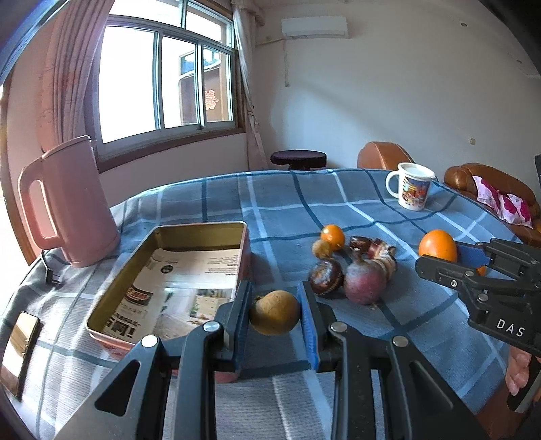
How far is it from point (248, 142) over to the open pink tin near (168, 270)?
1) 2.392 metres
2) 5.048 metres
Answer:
1) 2.392 metres
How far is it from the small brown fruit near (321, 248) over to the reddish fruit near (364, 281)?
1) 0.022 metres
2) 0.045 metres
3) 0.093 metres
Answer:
3) 0.093 metres
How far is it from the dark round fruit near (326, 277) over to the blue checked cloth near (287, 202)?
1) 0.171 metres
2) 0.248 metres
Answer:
2) 0.248 metres
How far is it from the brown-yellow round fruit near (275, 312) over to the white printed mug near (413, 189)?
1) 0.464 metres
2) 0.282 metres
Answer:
1) 0.464 metres
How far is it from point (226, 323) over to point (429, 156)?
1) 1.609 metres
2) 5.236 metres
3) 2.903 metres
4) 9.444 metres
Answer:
3) 2.903 metres
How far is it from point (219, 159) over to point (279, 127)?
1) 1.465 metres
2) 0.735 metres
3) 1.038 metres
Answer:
3) 1.038 metres
